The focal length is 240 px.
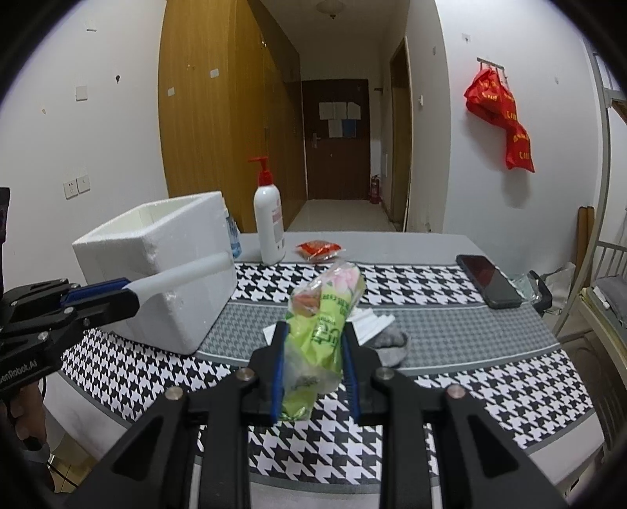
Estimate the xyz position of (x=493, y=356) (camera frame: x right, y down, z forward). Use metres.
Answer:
(0.222, 0.111, 0.220)

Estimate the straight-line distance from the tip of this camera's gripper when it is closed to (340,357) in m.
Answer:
0.03

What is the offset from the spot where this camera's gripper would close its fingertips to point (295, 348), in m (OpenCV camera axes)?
(-0.009, -0.001, -0.029)

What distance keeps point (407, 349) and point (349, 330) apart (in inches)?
6.19

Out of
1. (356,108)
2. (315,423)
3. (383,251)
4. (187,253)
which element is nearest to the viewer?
(315,423)

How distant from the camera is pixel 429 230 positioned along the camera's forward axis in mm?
1504

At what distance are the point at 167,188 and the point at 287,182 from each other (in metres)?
1.47

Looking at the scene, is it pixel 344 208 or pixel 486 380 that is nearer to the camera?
pixel 486 380

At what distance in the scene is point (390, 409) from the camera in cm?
6.1

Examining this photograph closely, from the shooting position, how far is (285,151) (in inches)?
98.22

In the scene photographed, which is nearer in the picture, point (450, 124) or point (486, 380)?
point (486, 380)

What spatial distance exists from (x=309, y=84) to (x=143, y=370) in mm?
4071

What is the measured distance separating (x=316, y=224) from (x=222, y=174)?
1602mm

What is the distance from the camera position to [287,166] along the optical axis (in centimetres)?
263.2

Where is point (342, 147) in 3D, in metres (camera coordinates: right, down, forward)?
(0.445, -1.878, 3.444)

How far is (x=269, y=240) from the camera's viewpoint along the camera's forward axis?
0.43m

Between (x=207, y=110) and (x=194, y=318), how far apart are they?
4.868 ft

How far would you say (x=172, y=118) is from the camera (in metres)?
1.20

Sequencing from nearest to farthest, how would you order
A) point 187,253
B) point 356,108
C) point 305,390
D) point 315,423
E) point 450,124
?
point 305,390 → point 315,423 → point 187,253 → point 450,124 → point 356,108

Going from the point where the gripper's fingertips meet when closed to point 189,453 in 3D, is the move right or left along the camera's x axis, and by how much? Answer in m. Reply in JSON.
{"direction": "left", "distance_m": 0.040}

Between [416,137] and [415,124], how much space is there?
108mm

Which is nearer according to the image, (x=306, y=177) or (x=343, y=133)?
(x=343, y=133)

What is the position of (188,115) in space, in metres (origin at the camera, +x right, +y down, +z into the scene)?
(-0.828, -0.996, 1.189)

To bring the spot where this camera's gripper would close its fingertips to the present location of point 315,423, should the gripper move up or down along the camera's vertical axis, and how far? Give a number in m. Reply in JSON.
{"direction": "down", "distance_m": 0.107}

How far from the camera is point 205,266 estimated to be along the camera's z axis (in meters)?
0.15

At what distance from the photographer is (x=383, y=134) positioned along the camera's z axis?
2.98m

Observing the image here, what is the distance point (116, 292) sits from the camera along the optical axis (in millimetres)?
106
